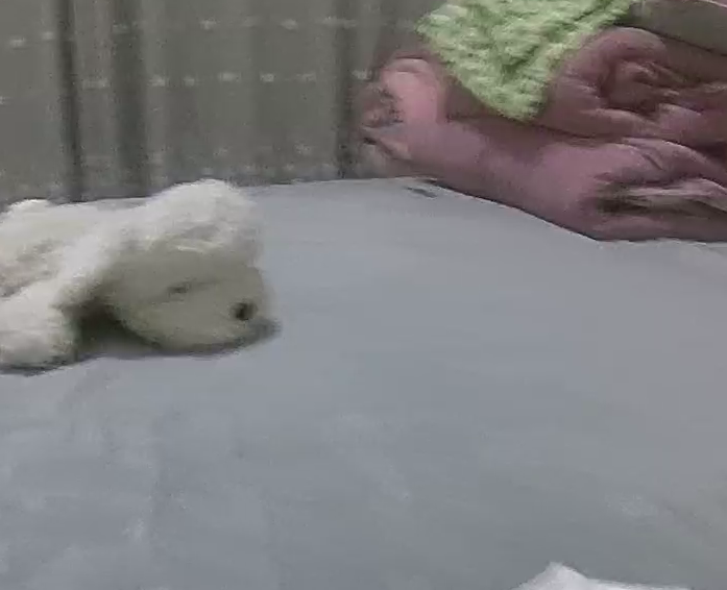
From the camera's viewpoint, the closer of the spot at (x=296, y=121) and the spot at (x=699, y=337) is the spot at (x=699, y=337).
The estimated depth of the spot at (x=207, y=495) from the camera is 34 cm.
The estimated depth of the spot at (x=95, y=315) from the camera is 57 cm.
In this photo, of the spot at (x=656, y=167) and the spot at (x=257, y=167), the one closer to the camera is the spot at (x=656, y=167).
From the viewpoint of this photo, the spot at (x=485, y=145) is 126 cm away.
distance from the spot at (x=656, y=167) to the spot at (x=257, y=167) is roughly 164 cm
